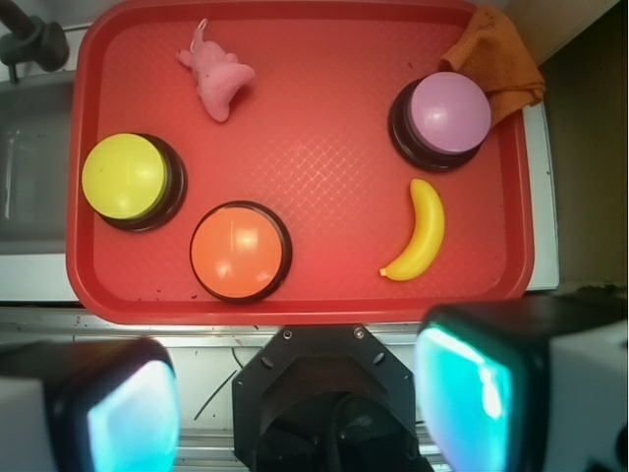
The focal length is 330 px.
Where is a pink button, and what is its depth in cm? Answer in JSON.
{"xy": [447, 116], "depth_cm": 26.1}
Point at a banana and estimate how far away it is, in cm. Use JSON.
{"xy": [422, 233], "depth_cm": 27.2}
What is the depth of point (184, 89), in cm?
29.7
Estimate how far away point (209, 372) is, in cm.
28.9
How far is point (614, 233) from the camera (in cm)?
24.2
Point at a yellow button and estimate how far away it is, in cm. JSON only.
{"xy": [126, 177], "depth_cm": 26.0}
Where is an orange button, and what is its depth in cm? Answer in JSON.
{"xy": [237, 250], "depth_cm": 25.6}
